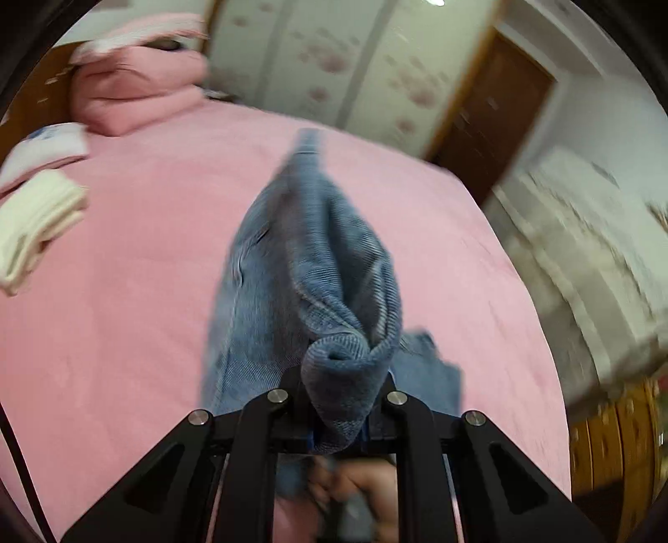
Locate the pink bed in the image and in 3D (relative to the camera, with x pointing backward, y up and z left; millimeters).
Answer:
(125,292), at (-218, -10, 229)

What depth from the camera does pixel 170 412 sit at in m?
0.164

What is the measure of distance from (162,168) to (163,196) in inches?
5.12

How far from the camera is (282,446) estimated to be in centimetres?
6.9

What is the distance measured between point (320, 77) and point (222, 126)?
3.586 ft

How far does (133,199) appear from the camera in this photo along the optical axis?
0.326 meters

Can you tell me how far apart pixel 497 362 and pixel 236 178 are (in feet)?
1.832

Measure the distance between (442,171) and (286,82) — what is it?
4.010ft

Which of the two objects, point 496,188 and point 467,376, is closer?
point 467,376

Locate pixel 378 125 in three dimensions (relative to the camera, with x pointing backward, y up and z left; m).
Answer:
(-1.532, 1.094, -0.324)

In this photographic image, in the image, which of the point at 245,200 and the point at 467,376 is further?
the point at 245,200

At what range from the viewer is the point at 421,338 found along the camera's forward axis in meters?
0.305

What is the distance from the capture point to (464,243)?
549mm

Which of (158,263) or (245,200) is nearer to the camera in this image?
(158,263)

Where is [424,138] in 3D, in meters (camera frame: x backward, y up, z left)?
(-1.550, 1.036, -0.658)

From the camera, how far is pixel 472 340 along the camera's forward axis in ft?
1.099

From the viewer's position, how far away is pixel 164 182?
0.382 m

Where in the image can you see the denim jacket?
(309,267)

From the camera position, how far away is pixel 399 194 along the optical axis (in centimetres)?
63.0
